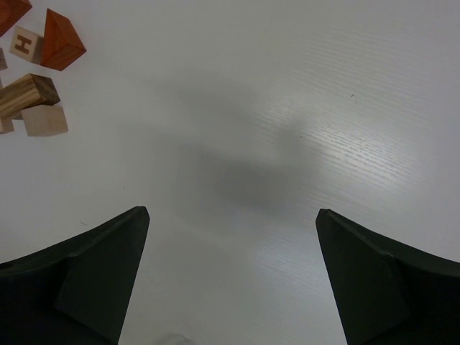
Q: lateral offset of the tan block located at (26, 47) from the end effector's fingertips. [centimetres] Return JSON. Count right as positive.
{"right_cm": -22.0}
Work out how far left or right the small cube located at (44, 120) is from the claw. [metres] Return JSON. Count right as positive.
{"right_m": -0.207}
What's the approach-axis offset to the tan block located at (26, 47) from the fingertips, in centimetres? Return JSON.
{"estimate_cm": 22.3}
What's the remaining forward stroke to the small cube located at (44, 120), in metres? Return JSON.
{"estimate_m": 0.170}
